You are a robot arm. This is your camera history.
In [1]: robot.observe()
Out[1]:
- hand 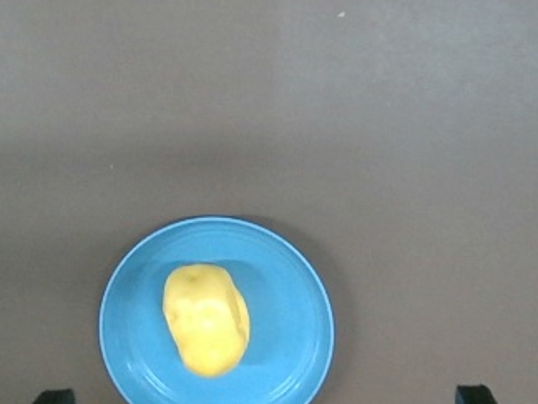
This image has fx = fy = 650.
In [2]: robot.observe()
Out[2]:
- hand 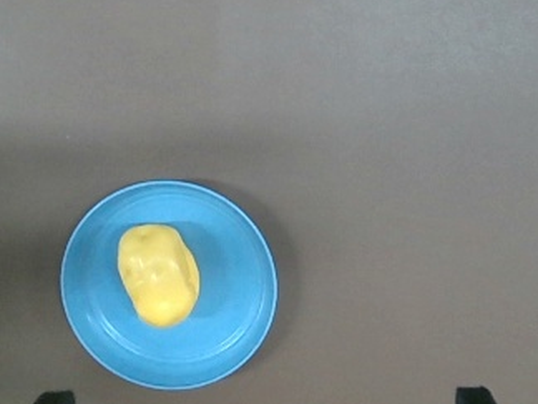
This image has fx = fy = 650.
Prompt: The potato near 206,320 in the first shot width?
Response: 6.2 cm

